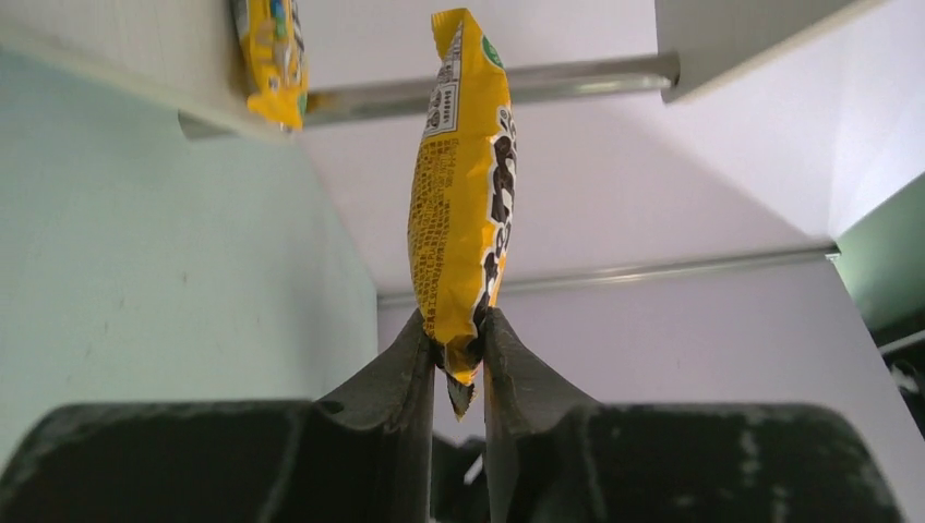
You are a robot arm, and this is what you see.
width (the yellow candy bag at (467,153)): 30 mm
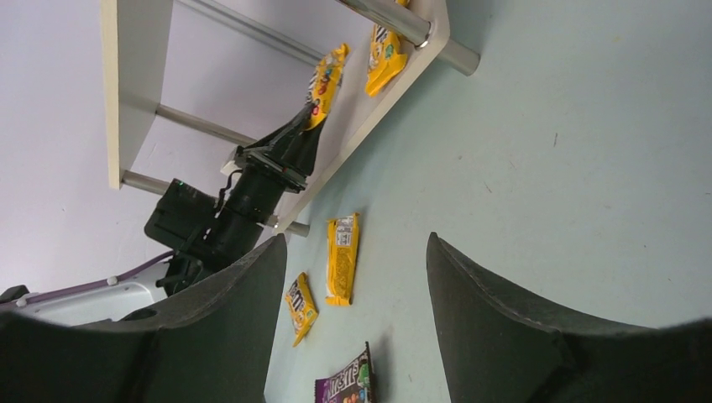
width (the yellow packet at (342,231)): 38 mm
